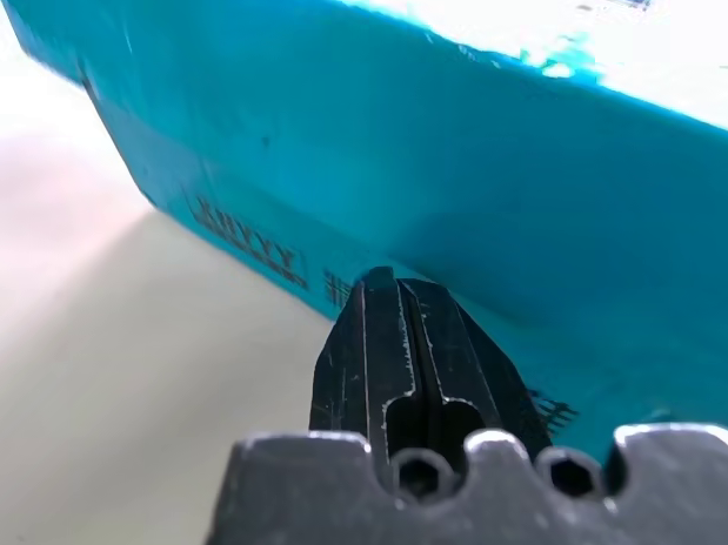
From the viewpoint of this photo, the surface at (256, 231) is 142 mm away.
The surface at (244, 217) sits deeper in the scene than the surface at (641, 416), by 56 mm.
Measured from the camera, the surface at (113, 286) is 169 mm away.
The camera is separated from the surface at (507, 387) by 64 mm.
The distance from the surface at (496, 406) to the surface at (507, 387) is 5 mm.
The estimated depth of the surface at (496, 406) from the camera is 61 mm.
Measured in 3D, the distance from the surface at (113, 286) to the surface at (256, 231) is 67 mm.
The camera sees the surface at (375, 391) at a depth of 61 mm.
